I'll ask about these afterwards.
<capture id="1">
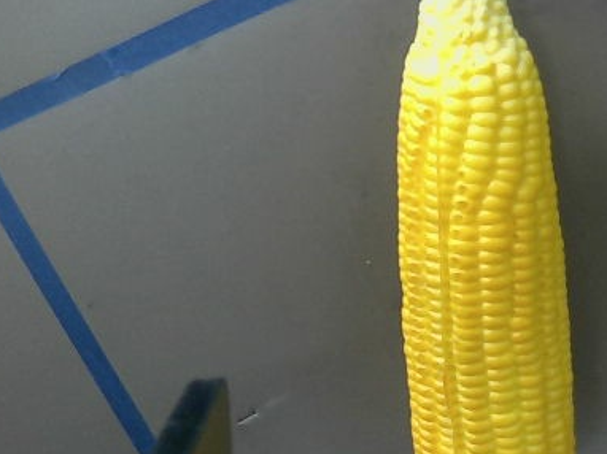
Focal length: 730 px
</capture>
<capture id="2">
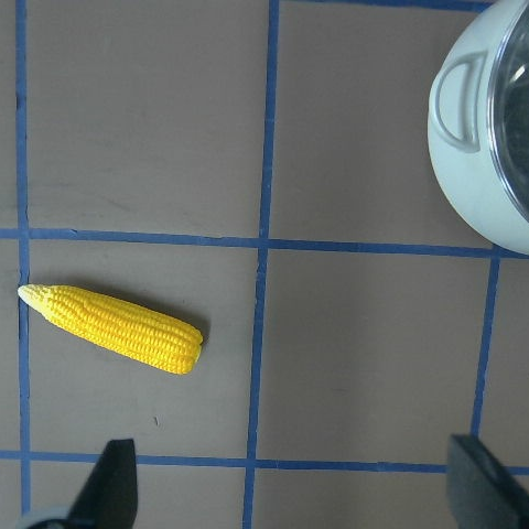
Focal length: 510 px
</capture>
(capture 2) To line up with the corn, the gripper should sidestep left.
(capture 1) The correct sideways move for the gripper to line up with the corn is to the right.
